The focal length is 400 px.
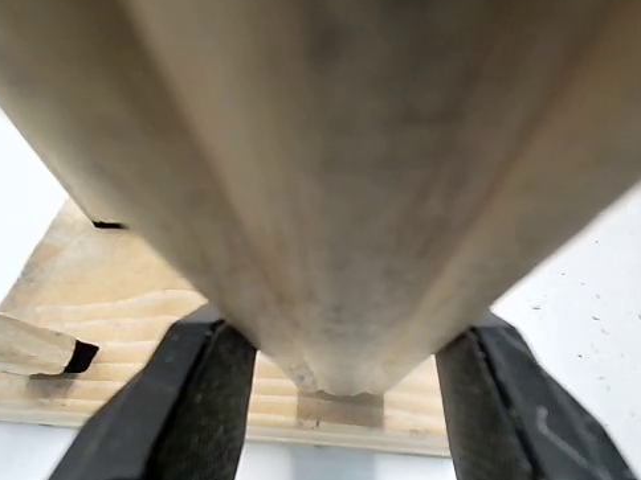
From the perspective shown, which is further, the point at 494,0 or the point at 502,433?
the point at 502,433

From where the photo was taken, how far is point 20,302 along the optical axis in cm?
20.3

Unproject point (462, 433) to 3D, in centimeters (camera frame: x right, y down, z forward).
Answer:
(2.5, 3.4, 6.8)

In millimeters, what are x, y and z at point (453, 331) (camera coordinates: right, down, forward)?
(25, 17, 72)

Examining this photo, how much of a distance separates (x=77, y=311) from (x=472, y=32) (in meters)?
0.20

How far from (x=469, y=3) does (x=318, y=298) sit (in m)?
0.04

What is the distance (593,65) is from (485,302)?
37mm

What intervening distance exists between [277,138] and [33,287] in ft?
0.72

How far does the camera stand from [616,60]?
33mm

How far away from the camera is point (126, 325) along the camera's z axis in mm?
170

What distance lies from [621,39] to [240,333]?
7.0cm

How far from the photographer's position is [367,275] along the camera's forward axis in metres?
0.05

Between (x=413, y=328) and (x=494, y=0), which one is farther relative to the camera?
(x=413, y=328)

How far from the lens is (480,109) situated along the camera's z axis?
0.04 metres

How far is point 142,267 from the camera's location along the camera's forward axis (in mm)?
189

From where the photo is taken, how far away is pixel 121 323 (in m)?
0.17

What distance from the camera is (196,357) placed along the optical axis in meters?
0.07

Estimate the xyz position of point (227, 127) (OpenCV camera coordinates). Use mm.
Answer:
(-9, -11, 41)

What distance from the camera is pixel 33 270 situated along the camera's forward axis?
0.709 ft

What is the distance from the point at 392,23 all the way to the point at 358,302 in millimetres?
39
